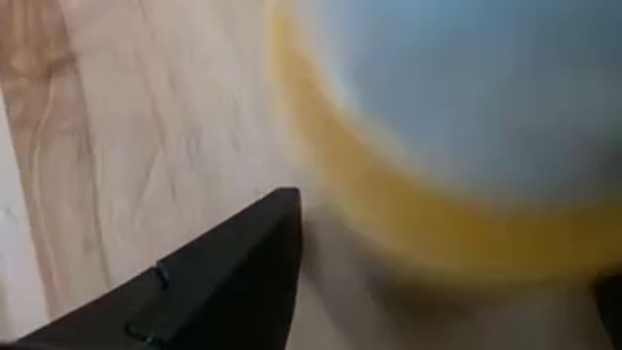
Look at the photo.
**Depth check: which is nearer the camera, the point at (200, 198) or the point at (539, 189)? Reply in plain English.**
The point at (539, 189) is nearer.

**From where the camera stands, is the point at (505, 295) or the point at (255, 303) closer? Reply in plain English.**
Pretty sure it's the point at (255, 303).

**Figure out whether the point at (166, 88) or the point at (160, 322) is nearer the camera. Reply in plain English.**
The point at (160, 322), I think.

**Find the depth of the point at (48, 44). Reply in plain English.**
12.7cm or so.

